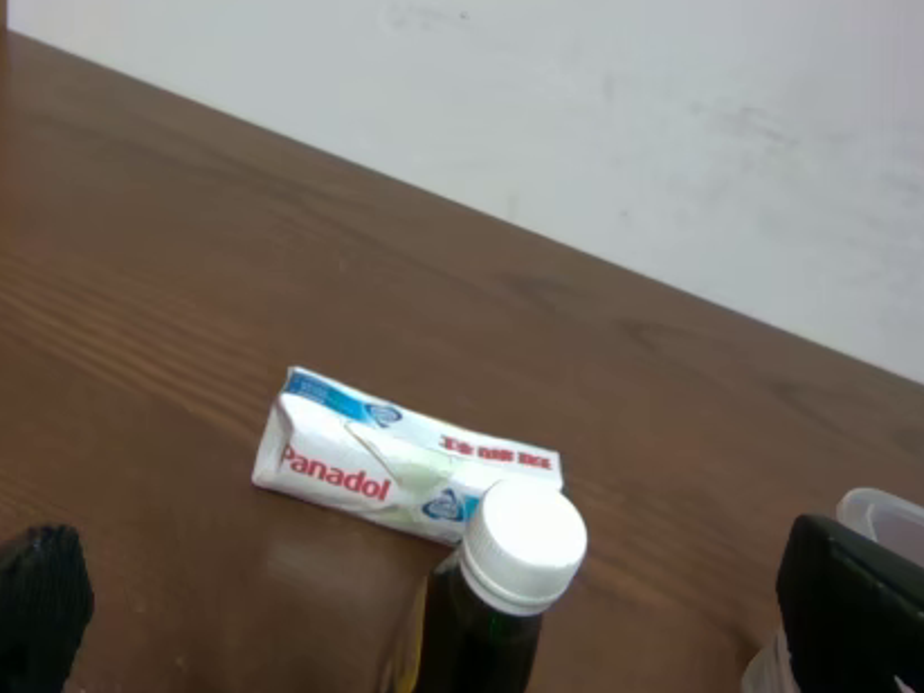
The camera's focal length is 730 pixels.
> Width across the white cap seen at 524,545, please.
2.9 cm.
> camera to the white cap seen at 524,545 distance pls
18.3 cm.
